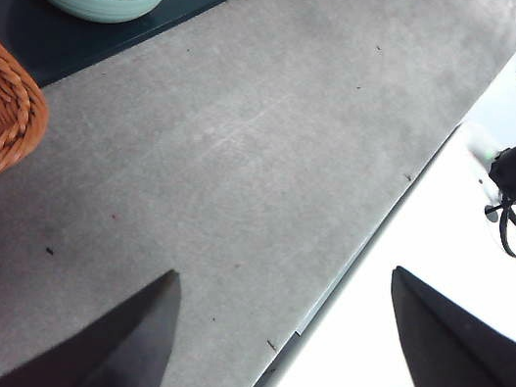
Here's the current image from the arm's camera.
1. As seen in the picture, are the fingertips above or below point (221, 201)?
Below.
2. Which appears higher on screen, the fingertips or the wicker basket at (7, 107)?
The wicker basket at (7, 107).
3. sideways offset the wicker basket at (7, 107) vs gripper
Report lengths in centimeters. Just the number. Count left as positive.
15.5
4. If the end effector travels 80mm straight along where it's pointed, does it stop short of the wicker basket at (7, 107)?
Yes.
